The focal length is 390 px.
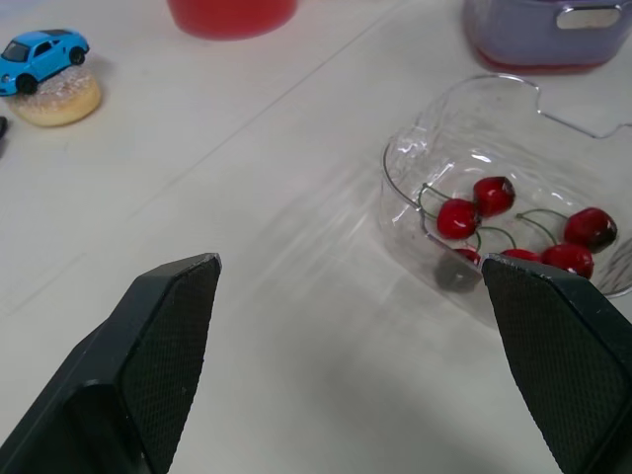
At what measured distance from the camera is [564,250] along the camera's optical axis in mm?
251

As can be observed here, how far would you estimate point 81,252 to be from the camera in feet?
0.944

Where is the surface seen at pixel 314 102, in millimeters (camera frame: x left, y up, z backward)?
(1, 133, -382)

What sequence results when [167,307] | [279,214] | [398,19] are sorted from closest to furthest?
[167,307] < [279,214] < [398,19]

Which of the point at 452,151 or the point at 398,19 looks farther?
the point at 398,19

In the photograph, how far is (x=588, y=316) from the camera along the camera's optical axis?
6.5cm

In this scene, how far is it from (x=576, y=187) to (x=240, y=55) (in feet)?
1.179

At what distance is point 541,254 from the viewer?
0.905 feet

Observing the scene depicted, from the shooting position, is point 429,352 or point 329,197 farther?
point 329,197

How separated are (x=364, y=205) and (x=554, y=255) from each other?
5.31 inches

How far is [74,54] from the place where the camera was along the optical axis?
371 millimetres

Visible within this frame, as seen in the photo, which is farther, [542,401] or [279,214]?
[279,214]

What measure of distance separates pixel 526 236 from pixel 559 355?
24.5cm

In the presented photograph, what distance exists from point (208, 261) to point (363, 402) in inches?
6.61

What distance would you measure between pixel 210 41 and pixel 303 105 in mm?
165

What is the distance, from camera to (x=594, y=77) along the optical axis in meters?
0.390

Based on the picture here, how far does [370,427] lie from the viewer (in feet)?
0.710

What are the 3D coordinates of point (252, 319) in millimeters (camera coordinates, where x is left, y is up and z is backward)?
(41, -53, -255)

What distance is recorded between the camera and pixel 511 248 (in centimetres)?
28.1

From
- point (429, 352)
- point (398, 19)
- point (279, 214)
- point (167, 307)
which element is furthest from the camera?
point (398, 19)

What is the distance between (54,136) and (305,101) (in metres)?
0.240

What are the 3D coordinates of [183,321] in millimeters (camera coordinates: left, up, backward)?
(26, -16, -76)

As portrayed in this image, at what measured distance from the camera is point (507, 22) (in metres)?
0.350
